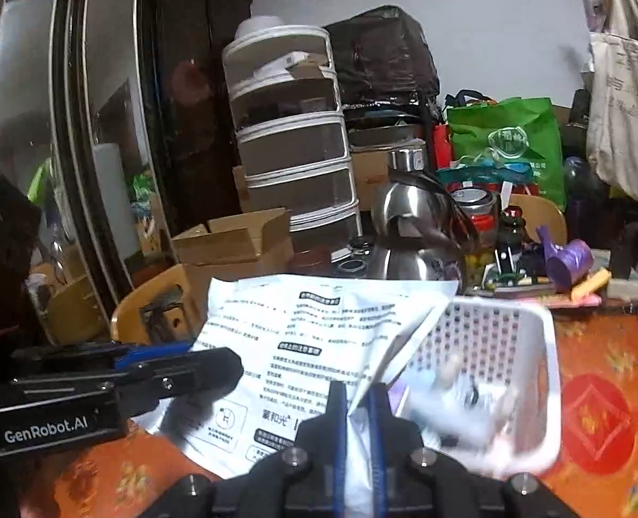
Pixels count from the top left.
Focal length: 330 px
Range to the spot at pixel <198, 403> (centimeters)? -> 15.3
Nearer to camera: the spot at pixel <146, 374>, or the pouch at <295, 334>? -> spot at pixel <146, 374>
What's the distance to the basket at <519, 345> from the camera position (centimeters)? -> 30.2
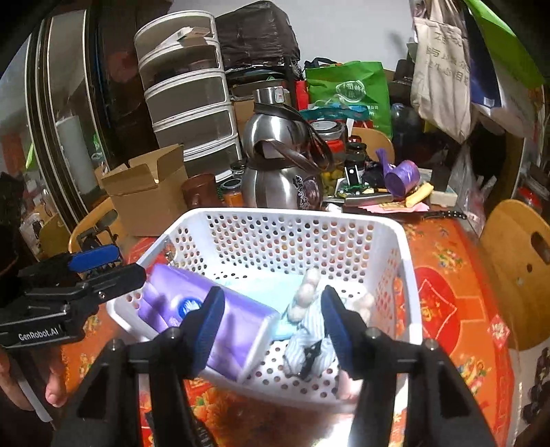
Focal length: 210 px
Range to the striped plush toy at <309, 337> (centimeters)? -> 20.7
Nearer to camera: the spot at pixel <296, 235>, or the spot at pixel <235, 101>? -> spot at pixel <296, 235>
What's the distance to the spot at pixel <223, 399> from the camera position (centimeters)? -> 19.5
